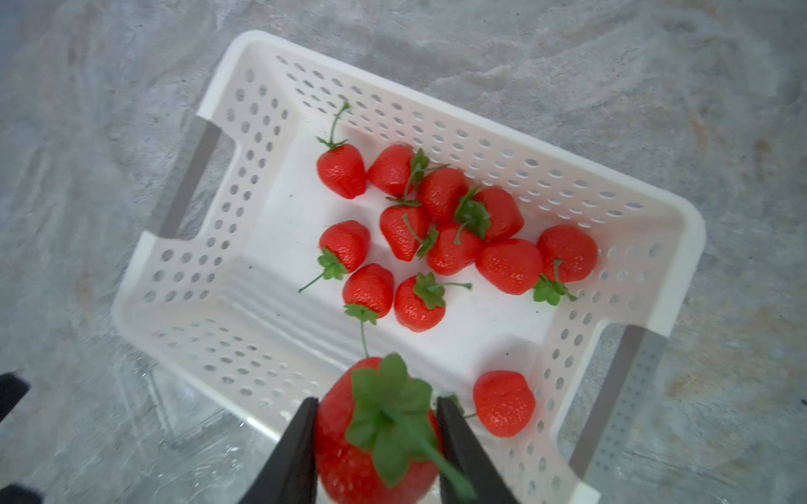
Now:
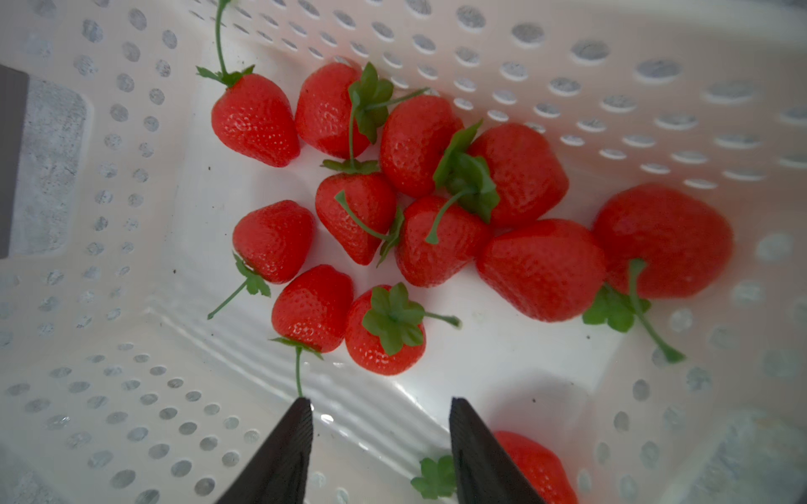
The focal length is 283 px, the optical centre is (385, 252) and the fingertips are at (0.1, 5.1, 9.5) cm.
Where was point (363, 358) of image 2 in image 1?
[412, 314]
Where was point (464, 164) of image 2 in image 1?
[471, 205]
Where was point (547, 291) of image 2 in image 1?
[513, 276]
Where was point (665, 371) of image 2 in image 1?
[575, 321]
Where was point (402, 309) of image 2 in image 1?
[434, 285]
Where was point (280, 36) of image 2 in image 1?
[366, 126]
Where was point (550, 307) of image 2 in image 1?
[515, 285]
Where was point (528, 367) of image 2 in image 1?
[504, 332]
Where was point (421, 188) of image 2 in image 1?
[446, 217]
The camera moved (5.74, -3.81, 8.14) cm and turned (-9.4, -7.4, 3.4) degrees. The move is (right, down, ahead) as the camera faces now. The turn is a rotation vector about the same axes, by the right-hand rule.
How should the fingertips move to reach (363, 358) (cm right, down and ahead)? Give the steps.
In image 1: (412, 314)
Lens distortion: small
Without the rotation = (412, 314) rotated by (9.4, 7.4, -3.4) degrees = (451, 265)
Shift in y = 265 − 358 = -93 px
Pixels from centre = 265 − 252 = 13 px
Depth = (focal length × move down − pixels from centre × move ahead) / shift = (283 × (-3.81) − 13 × 8.14) / (-93) = (-1078.23 − 105.82) / (-93) = -1184.05 / (-93) = 12.7 cm
Right of the camera ≈ -1.0 cm
Down from the camera ≈ 4.5 cm
From the fingertips = (right, down, depth) − fingertips = (-1.0, 4.5, 12.7) − (0.1, 5.1, 9.5) = (-1.1, -0.6, 3.2) cm
Would closing now pinch that exact spot? no
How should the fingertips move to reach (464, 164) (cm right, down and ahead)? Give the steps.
In image 1: (471, 205)
Lens distortion: small
Without the rotation = (471, 205) rotated by (9.4, 7.4, -3.4) degrees = (513, 145)
Shift in x = 513 − 464 = 49 px
Pixels from centre = 513 − 385 = 128 px
Depth = (focal length × move right − pixels from centre × move ahead) / shift = (283 × 5.74 − 128 × 8.14) / 49 = (1624.42 − 1041.92) / 49 = 582.5 / 49 = 11.9 cm
Right of the camera ≈ 3.3 cm
Down from the camera ≈ -3.4 cm
From the fingertips = (right, down, depth) − fingertips = (3.3, -3.4, 11.9) − (0.1, 5.1, 9.5) = (3.2, -8.5, 2.4) cm
Would closing now pinch that exact spot? no
